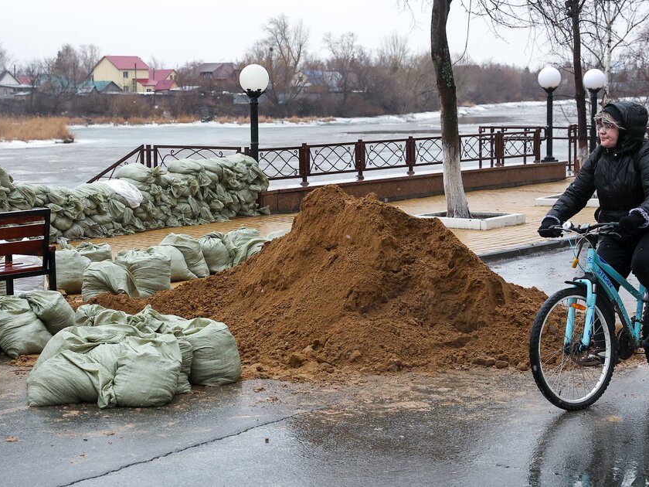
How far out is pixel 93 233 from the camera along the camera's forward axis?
1368cm

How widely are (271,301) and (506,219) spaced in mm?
7812

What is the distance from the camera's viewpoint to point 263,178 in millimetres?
16409

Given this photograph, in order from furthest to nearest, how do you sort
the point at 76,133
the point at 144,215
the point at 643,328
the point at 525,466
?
1. the point at 76,133
2. the point at 144,215
3. the point at 643,328
4. the point at 525,466

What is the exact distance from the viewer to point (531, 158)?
2898 cm

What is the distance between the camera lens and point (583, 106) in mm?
19106

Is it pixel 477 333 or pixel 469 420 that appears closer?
pixel 469 420

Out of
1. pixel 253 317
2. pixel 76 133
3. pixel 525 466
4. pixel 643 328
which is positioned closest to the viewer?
pixel 525 466

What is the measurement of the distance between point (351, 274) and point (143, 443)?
2537 mm

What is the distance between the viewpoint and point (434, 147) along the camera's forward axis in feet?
143

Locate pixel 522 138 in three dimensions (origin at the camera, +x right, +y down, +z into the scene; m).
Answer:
(4.83, -2.56, 24.48)

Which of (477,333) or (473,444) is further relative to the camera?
(477,333)

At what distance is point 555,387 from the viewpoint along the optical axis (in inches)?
216

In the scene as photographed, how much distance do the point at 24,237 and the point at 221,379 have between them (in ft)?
9.95

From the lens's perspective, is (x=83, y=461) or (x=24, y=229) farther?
(x=24, y=229)

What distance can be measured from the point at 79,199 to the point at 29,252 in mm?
5291

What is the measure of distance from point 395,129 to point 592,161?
214ft

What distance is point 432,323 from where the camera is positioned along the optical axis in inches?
272

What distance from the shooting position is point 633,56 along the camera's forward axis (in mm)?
38076

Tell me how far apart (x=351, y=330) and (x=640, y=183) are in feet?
6.90

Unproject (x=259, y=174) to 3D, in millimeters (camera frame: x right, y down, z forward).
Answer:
(-1074, -1138, 16296)

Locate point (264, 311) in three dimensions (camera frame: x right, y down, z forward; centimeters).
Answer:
(-45, 50, 737)

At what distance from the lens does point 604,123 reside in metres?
5.73
